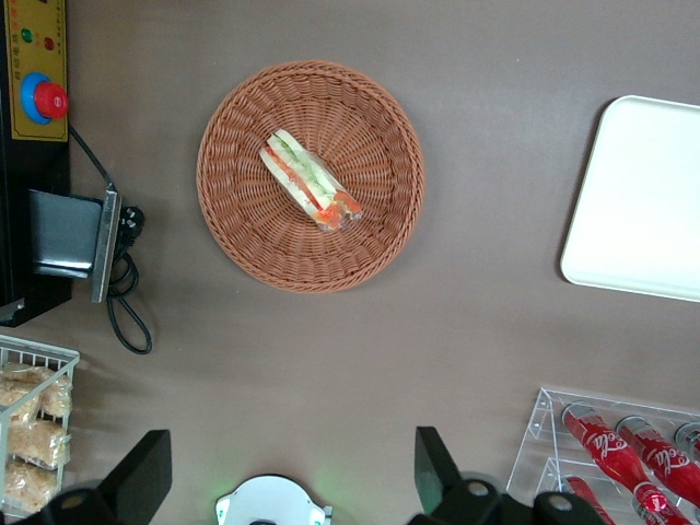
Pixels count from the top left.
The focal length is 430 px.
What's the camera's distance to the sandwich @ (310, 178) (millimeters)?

The sandwich @ (310, 178) sits about 542 mm away.

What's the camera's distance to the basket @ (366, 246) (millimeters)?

The basket @ (366, 246) sits about 599 mm away.

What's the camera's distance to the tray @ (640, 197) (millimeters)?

The tray @ (640, 197) sits about 604 mm away.

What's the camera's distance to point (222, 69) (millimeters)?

Point (222, 69) sits about 569 mm away.

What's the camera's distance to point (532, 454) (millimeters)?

Point (532, 454) sits about 700 mm away.

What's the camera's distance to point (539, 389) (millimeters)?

Point (539, 389) sits about 674 mm away.

